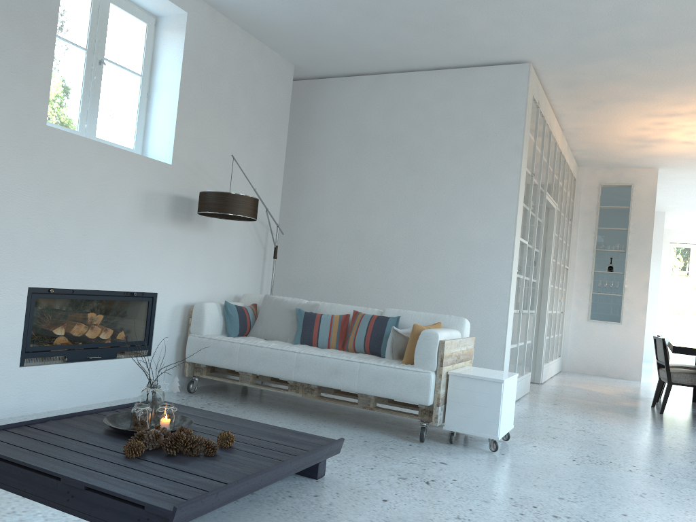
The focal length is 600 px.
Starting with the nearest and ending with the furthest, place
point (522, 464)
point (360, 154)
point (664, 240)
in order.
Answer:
1. point (522, 464)
2. point (360, 154)
3. point (664, 240)

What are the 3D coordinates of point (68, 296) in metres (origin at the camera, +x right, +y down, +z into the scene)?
(-1.87, 0.19, 4.04)

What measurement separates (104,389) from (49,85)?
2.11 meters

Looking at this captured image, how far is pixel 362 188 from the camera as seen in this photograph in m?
6.20

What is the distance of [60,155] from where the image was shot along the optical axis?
3891 mm

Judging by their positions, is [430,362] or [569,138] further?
[569,138]

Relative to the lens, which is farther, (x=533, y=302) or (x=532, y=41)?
(x=533, y=302)

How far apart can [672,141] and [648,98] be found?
5.89ft

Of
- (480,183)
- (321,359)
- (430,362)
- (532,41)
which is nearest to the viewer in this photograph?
(430,362)

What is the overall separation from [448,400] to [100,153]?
2.93 metres

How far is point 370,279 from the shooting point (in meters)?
6.10

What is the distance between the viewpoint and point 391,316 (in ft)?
16.0

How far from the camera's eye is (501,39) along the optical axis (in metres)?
5.15

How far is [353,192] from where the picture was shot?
20.5ft

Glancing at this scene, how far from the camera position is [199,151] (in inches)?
199

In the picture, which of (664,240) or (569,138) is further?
(664,240)

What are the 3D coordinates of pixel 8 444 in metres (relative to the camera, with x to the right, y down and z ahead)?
(-1.44, 0.75, 2.56)

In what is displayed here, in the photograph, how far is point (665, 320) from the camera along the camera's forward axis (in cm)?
1546

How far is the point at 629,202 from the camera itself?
9268 mm

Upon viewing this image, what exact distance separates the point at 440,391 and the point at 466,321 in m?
0.81

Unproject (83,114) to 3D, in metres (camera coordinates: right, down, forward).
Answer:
(-1.93, -1.12, 4.38)

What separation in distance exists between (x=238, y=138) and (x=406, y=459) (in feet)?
10.8

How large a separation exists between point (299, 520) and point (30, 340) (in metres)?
2.29
